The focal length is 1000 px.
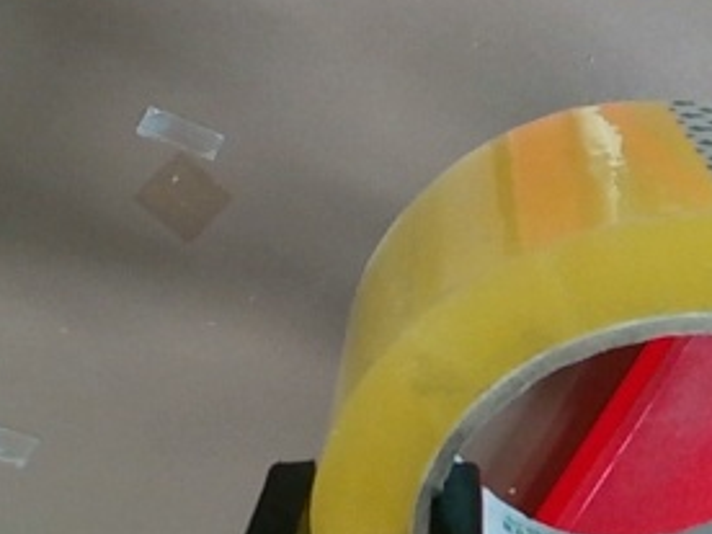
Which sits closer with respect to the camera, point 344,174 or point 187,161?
point 187,161

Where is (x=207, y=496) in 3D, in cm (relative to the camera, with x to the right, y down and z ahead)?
(-6.1, 9.5, 44.1)

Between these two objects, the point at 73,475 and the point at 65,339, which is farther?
the point at 73,475

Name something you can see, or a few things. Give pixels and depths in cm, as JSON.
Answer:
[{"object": "tape", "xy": [687, 367], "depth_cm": 54.3}]

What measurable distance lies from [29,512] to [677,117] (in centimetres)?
32.4

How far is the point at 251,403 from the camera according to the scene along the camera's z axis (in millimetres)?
428

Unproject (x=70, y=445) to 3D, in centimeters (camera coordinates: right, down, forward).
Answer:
(-10.6, 6.6, 39.7)

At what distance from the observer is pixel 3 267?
35.0cm

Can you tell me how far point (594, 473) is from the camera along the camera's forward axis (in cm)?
53.8

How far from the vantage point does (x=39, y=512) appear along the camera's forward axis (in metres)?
0.405

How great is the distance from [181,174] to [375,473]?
0.779 ft

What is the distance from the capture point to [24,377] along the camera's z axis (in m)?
0.374

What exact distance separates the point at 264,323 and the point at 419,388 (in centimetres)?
27.8

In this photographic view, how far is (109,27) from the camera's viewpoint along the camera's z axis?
1.066ft

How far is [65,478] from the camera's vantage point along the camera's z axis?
0.403m

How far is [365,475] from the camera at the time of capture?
14.3 cm

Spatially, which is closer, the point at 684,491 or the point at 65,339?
the point at 65,339

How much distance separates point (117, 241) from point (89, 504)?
115mm
